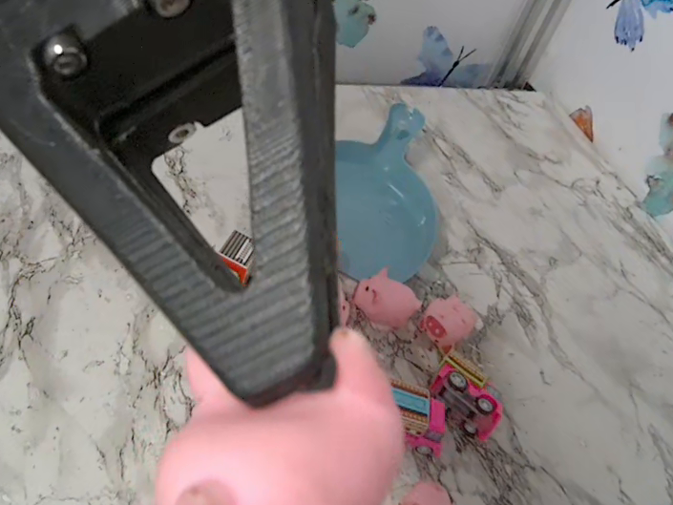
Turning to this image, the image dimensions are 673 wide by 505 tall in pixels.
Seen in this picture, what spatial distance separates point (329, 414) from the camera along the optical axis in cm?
8.9

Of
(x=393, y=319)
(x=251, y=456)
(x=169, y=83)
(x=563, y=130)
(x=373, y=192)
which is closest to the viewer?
(x=251, y=456)

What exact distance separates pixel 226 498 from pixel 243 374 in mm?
15

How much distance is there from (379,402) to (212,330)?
0.082 feet

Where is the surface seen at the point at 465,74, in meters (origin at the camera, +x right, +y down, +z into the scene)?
(0.162, -0.218, 0.853)

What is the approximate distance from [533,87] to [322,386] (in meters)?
0.821

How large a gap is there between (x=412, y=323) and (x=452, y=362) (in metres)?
0.054

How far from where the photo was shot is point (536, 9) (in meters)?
0.797

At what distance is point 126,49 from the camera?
0.315 ft

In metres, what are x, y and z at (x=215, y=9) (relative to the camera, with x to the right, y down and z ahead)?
(-0.019, -0.036, 0.096)

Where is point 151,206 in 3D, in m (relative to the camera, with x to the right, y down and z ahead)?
(-0.028, -0.007, 0.094)

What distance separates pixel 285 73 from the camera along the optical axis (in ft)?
0.293

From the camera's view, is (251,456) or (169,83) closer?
(251,456)

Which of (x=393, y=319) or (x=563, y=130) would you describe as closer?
(x=393, y=319)

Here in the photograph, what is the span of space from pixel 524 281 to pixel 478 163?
14.6 cm

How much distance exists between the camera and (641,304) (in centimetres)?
60.9

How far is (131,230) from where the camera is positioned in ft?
0.301

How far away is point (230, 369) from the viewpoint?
3.49 inches

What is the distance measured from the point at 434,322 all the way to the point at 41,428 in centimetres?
27.7

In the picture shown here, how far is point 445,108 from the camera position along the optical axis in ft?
2.418

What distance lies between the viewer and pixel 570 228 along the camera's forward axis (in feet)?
2.143

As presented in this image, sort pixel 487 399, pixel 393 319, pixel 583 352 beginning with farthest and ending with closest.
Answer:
pixel 583 352, pixel 393 319, pixel 487 399
